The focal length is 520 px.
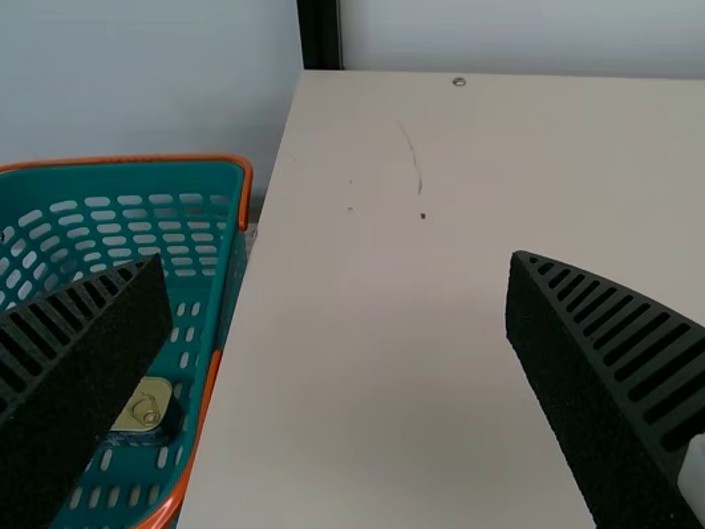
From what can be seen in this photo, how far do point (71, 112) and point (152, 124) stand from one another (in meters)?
0.10

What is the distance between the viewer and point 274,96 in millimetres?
633

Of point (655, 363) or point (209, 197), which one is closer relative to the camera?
point (655, 363)

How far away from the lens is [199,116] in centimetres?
66.1

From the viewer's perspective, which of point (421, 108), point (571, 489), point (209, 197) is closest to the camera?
point (571, 489)

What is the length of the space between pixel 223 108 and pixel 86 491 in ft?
1.46

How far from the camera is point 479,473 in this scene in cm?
27.5

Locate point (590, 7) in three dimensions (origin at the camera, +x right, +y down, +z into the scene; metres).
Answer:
(0.247, -0.267, 0.523)

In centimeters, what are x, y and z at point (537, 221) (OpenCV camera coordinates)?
(14.3, -3.4, 39.7)

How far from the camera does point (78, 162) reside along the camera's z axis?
1.736 ft

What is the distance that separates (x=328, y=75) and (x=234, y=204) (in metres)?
0.18

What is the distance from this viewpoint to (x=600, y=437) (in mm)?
84

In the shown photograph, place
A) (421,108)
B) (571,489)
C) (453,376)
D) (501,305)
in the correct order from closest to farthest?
(571,489)
(453,376)
(501,305)
(421,108)

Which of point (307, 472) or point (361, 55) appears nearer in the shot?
point (307, 472)

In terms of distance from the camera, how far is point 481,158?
44.7cm

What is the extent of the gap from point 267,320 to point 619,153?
0.34 metres

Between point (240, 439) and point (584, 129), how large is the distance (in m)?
0.40

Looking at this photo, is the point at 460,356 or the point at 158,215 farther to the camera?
the point at 158,215

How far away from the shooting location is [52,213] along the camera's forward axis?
549mm

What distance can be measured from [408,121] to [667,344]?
428mm

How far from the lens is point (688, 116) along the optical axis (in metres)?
0.48

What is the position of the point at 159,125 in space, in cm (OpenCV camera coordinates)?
(-24.9, -18.0, 67.6)

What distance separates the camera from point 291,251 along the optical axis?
0.38 m
